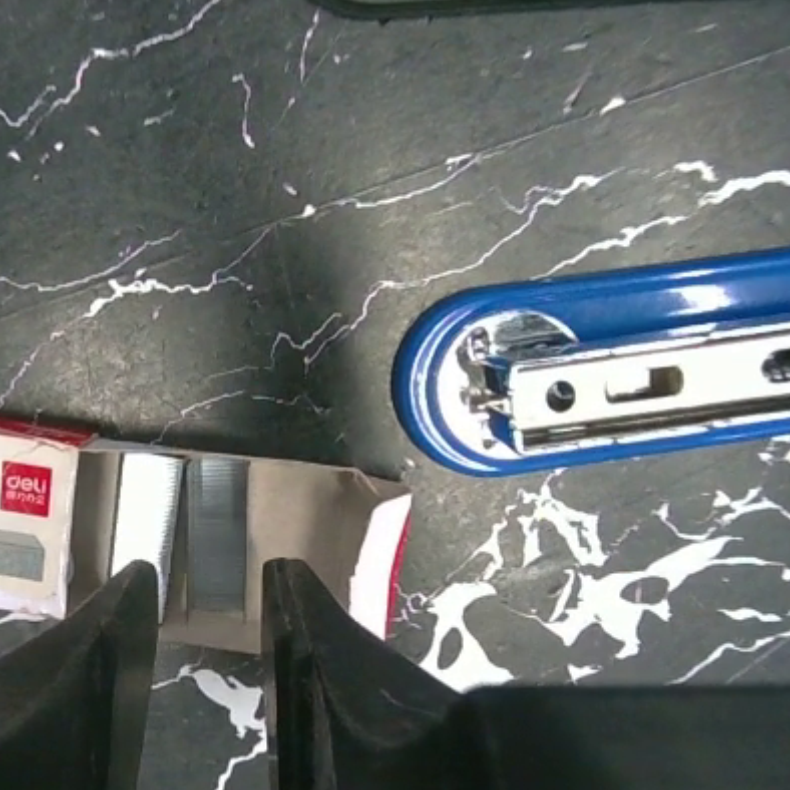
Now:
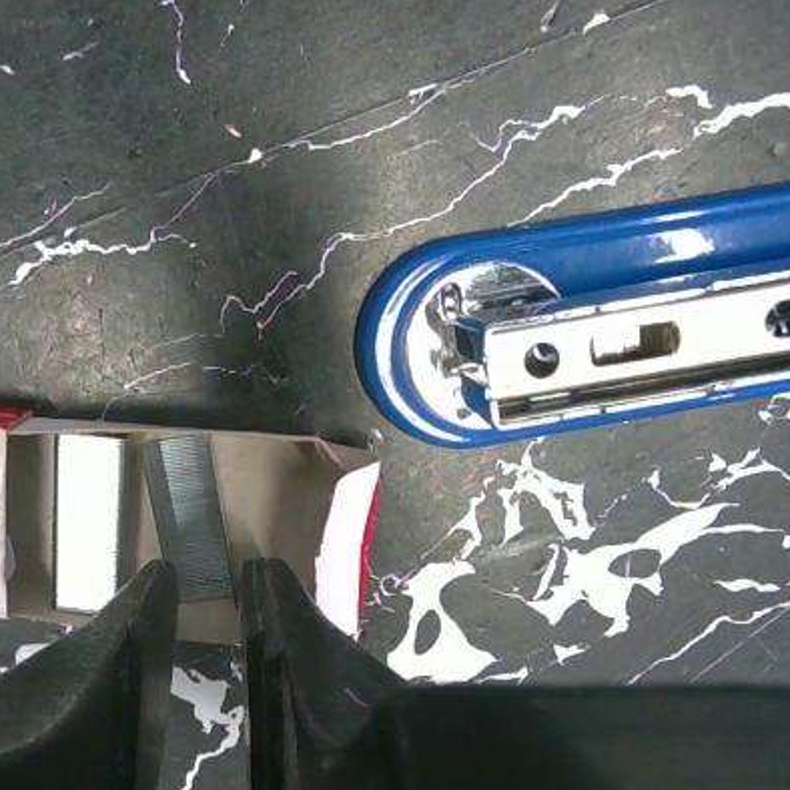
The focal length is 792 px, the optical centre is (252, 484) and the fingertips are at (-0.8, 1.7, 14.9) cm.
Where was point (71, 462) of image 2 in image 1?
[132, 479]
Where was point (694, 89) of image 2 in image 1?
[700, 164]
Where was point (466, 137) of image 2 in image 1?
[496, 200]
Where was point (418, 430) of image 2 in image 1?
[446, 458]
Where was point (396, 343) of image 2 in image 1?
[429, 380]
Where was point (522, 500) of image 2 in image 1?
[540, 527]
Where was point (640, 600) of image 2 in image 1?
[650, 625]
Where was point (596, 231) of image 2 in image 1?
[611, 286]
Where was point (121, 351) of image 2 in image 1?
[180, 380]
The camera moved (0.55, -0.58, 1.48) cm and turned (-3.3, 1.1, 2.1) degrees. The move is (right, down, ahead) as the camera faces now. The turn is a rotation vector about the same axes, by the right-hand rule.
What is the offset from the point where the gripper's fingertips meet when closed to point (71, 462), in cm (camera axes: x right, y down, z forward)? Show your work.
In image 1: (132, 479)
Lens distortion: small
Without the rotation = (132, 479) rotated by (3.3, -1.1, -2.1) degrees = (115, 438)
Disparity in x = 115 − 71 = 44 px
Pixels from centre = 115 − 252 = -137 px
Depth = (focal length × move right − pixels from centre × move ahead) / disparity = (792 × 0.55 − (-137) × 1.48) / 44 = (435.6 − (-202.76)) / 44 = 638.36 / 44 = 14.5 cm
Right of the camera = (x − centre x) × depth / focal length = (71 − 252) × 14.5 / 792 = -3.3 cm
Down from the camera = (y − centre y) × depth / focal length = (462 − 484) × 14.5 / 792 = -0.4 cm
From the fingertips = (right, down, depth) − fingertips = (-3.3, -0.4, 14.5) − (-0.8, 1.7, 14.9) = (-2.5, -2.1, -0.4) cm
Would closing now pinch that exact spot? maybe
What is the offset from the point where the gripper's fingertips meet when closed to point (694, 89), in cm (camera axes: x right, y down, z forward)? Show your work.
In image 1: (700, 164)
Lens distortion: small
Without the rotation = (700, 164) rotated by (3.3, -1.1, -2.1) degrees = (678, 97)
Disparity in x = 678 − 694 = -16 px
Pixels from centre = 678 − 252 = 426 px
Depth = (focal length × move right − pixels from centre × move ahead) / disparity = (792 × 0.55 − 426 × 1.48) / (-16) = (435.6 − 630.48) / (-16) = -194.88 / (-16) = 12.2 cm
Right of the camera ≈ 7.0 cm
Down from the camera ≈ -6.2 cm
From the fingertips = (right, down, depth) − fingertips = (7.0, -6.2, 12.2) − (-0.8, 1.7, 14.9) = (7.8, -7.9, -2.7) cm
Would closing now pinch that exact spot? no
